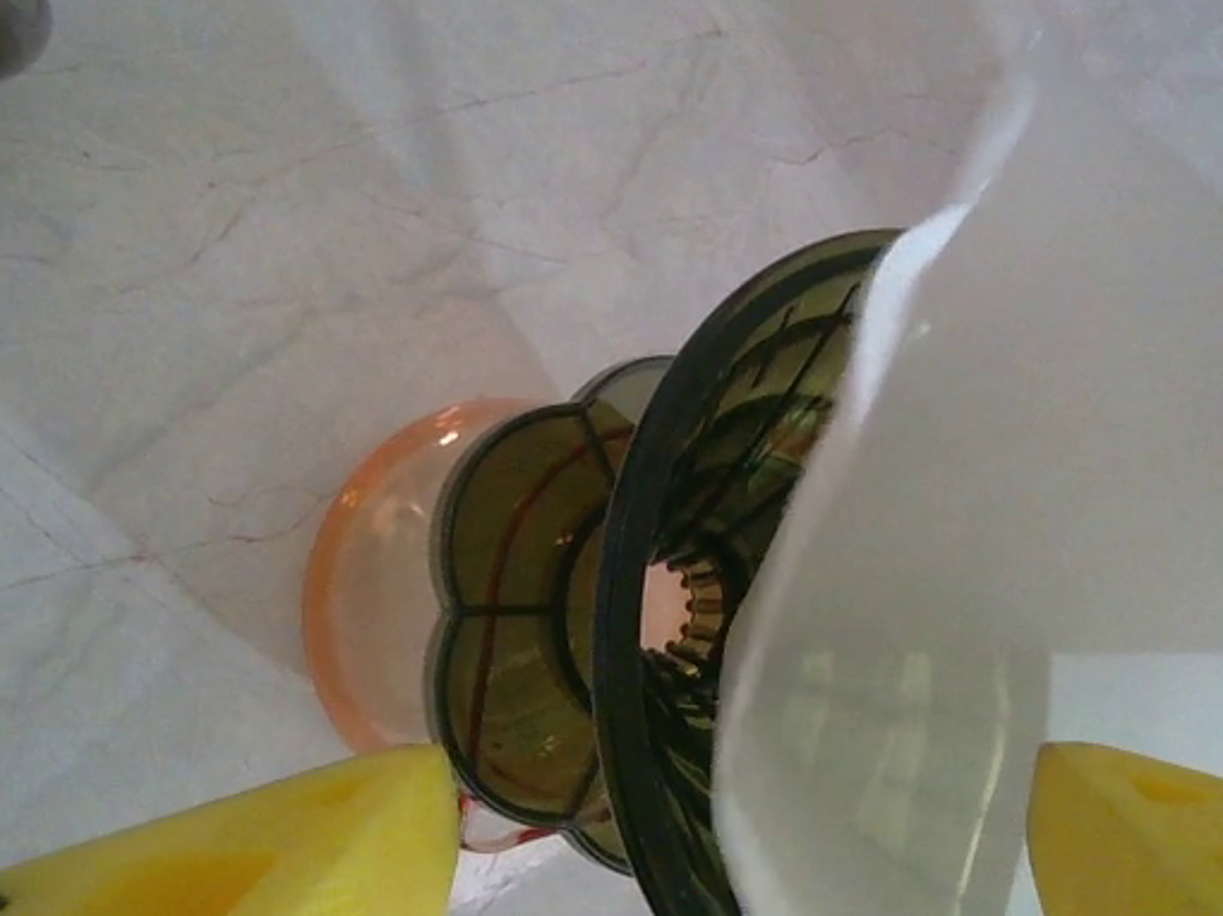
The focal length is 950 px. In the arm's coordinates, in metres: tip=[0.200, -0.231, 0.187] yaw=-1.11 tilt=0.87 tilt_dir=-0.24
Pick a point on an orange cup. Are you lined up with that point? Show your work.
Orange cup: pixel (375, 579)
Where the gripper would land if lowered straight down: (444, 718)
Gap right in the image ≈ 0.014 m, after correcting for the viewing angle (in raw pixels, the point is left of the landing spot)
Gap up in the image ≈ 0.024 m
Image right, in the arm's axes = (cos(yaw), sin(yaw)) = (cos(-1.11), sin(-1.11)) = (0.445, -0.896)
Image up, in the arm's axes = (-sin(yaw), cos(yaw)) = (0.896, 0.445)
Move = gap right × image right + gap up × image up = 0.014 × (0.445, -0.896) + 0.024 × (0.896, 0.445) = (0.028, -0.002) m
Goal = tip + move = (0.200, -0.231) + (0.028, -0.002) = (0.228, -0.233) m
Length of the move = √(0.028² + (-0.002)²) = 0.028 m
Lined up (within 0.02 m)? 0.028 ≥ 0.02, so no
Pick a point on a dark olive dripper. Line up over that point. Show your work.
Dark olive dripper: pixel (701, 555)
Where the gripper would land if lowered straight down: (444, 718)
Gap right in the image ≈ 0.048 m
Gap up in the image ≈ 0.027 m
Image right, in the arm's axes = (cos(yaw), sin(yaw)) = (cos(-1.11), sin(-1.11)) = (0.445, -0.896)
Image up, in the arm's axes = (-sin(yaw), cos(yaw)) = (0.896, 0.445)
Move = gap right × image right + gap up × image up = 0.048 × (0.445, -0.896) + 0.027 × (0.896, 0.445) = (0.046, -0.031) m
Goal = tip + move = (0.200, -0.231) + (0.046, -0.031) = (0.246, -0.262) m
Length of the move = √(0.046² + (-0.031)²) = 0.055 m
Lined up to begin with (within 0.02 m)? 0.055 ≥ 0.02, so no
